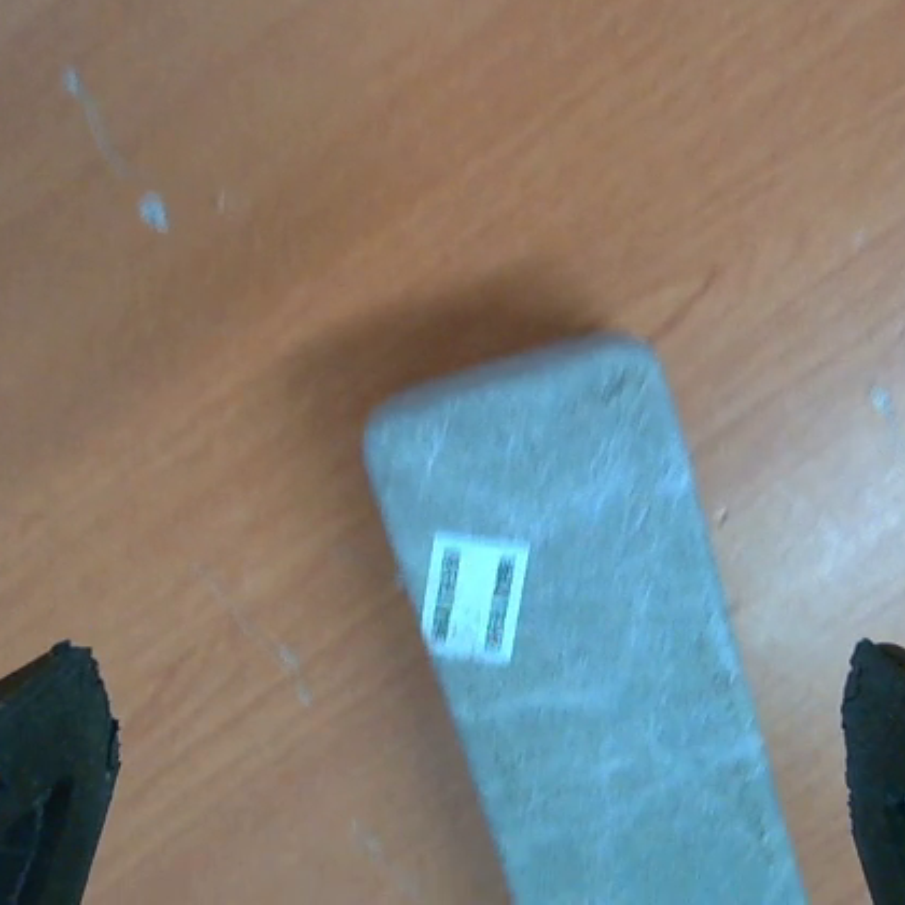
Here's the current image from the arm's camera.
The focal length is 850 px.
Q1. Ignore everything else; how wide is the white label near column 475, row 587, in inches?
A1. Around 0.8 in, I'd say.

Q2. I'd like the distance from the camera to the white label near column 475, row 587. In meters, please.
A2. Depth: 0.177 m.

